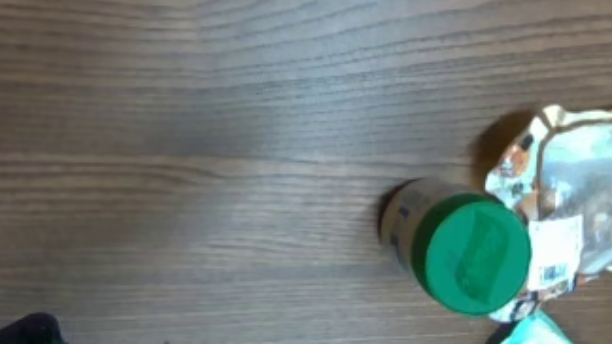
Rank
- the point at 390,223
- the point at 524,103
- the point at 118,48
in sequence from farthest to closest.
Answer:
1. the point at 524,103
2. the point at 390,223
3. the point at 118,48

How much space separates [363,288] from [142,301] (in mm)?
138

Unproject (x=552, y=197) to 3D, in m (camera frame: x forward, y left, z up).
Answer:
(0.398, -0.166, -0.017)

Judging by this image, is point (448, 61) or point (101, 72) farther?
point (448, 61)

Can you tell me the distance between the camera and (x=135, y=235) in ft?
1.26

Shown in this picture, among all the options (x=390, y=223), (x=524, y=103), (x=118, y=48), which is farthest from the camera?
(x=524, y=103)

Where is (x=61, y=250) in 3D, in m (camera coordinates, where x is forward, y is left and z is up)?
(0.377, 0.140, -0.045)

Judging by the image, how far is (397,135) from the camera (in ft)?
1.32

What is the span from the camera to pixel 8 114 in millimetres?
362

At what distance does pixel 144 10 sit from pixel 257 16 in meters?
0.07

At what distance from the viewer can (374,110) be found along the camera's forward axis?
398mm

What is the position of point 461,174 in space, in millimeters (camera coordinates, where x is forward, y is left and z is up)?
(415, -108, -2)

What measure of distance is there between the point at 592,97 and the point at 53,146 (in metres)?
0.36

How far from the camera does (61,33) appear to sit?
360 millimetres

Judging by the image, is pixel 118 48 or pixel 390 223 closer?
pixel 118 48

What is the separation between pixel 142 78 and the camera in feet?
1.22

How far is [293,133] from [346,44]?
66mm

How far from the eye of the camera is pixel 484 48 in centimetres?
40.5

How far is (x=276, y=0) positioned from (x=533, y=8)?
0.18m

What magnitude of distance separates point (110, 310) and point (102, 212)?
60 millimetres

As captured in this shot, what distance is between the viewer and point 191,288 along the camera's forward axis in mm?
393

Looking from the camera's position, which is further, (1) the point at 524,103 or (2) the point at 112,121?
(1) the point at 524,103

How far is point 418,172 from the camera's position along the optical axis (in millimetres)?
409
